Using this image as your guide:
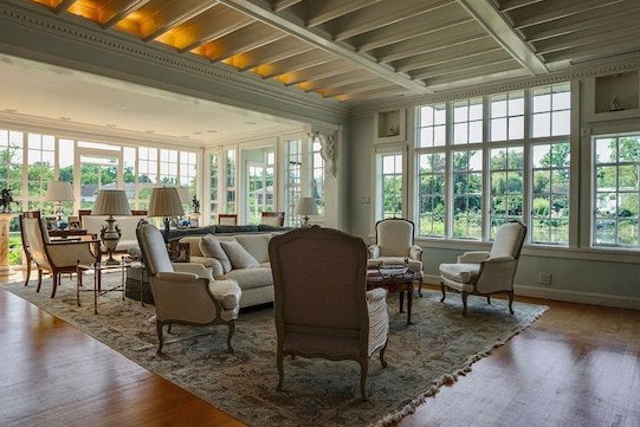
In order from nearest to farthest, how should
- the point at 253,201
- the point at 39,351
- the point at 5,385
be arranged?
1. the point at 5,385
2. the point at 39,351
3. the point at 253,201

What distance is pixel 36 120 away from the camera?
7.85 metres

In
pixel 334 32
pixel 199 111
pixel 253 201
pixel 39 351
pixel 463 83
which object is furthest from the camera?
pixel 253 201

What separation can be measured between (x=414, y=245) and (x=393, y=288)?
2589 millimetres

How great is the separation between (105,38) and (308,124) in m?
3.37

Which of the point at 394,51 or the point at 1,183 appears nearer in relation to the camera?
the point at 394,51

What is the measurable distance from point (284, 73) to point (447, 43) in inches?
82.8

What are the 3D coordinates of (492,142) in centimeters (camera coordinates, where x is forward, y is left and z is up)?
(622, -249, 102)

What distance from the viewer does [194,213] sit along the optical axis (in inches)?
398

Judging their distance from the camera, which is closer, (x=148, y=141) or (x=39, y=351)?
(x=39, y=351)

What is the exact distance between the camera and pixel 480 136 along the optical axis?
6.36m

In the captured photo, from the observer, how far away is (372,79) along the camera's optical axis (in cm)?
605

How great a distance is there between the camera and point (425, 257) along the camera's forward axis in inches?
268

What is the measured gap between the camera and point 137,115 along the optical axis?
7657 millimetres

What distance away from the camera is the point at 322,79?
606cm

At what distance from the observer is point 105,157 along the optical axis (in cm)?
912

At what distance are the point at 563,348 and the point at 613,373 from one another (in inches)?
21.9

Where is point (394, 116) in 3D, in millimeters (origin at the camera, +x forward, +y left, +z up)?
(7274, -1261, 1646)

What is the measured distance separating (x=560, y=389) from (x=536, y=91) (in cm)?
440

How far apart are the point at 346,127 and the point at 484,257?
3418 millimetres

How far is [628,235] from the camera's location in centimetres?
528

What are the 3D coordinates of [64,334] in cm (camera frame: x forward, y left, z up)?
(391, 236, -112)

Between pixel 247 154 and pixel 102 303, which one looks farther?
pixel 247 154
